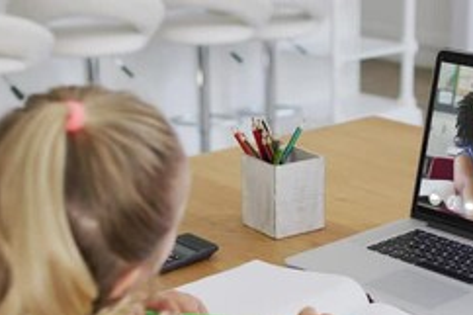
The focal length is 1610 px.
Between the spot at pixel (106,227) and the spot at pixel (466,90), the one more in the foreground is the spot at pixel (106,227).
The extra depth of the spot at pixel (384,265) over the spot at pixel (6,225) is 2 feet.
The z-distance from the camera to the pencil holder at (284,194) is 6 feet.
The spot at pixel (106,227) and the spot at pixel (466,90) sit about 2 feet from each other.
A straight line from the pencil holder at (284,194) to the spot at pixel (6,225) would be 2 feet long.
